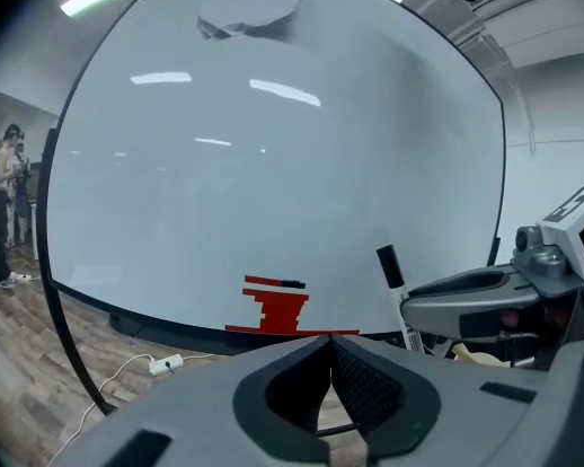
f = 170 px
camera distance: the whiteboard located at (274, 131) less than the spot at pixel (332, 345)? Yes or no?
no

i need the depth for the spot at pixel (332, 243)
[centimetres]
26.2 cm

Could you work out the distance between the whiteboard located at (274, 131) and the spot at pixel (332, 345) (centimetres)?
26.4 cm

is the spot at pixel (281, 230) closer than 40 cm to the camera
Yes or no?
yes

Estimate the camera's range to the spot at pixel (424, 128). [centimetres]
25.2 cm

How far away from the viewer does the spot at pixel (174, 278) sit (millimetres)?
240 mm

